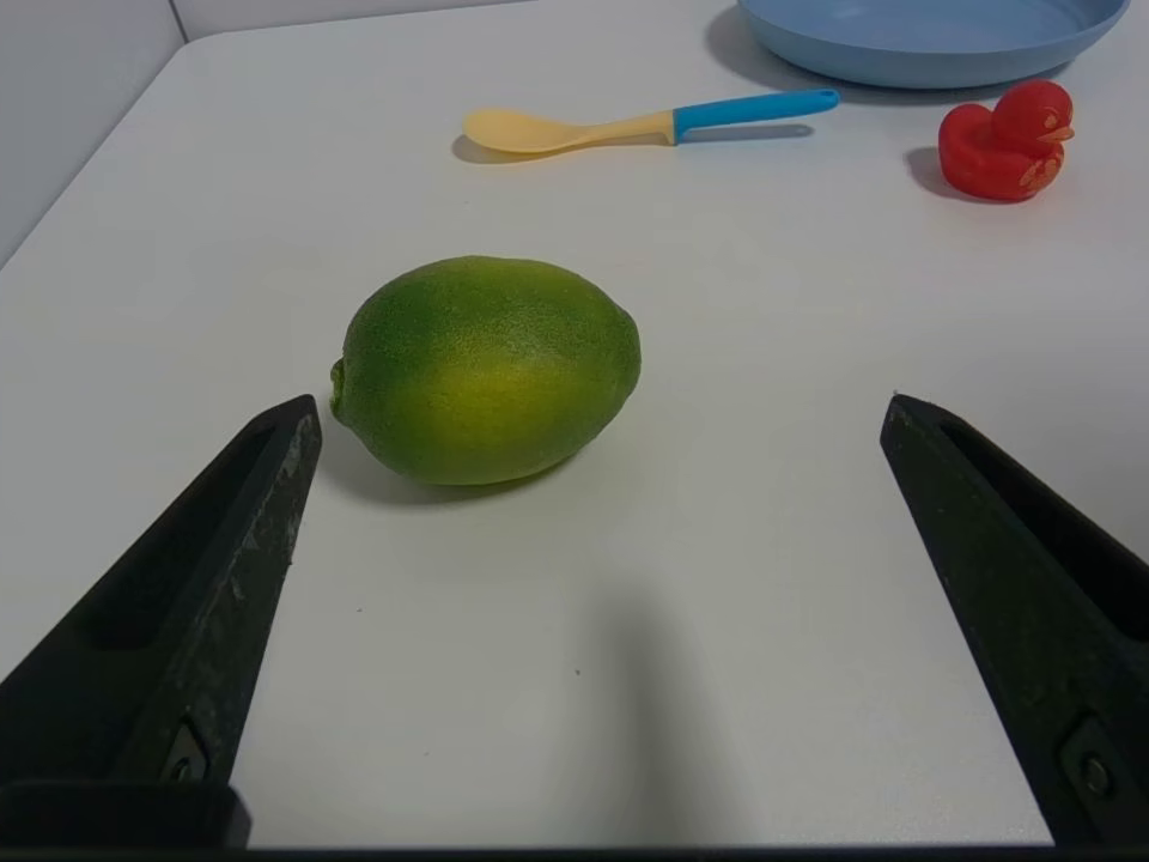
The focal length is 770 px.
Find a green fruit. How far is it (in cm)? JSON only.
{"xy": [488, 368], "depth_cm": 19.0}
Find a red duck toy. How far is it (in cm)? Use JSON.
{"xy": [1007, 141], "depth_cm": 30.3}
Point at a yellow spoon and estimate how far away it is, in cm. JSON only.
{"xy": [634, 125], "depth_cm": 37.3}
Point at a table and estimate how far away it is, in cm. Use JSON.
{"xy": [790, 576], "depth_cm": 20.2}
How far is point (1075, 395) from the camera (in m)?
0.24
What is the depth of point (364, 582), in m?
0.21
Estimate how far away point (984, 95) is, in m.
0.38
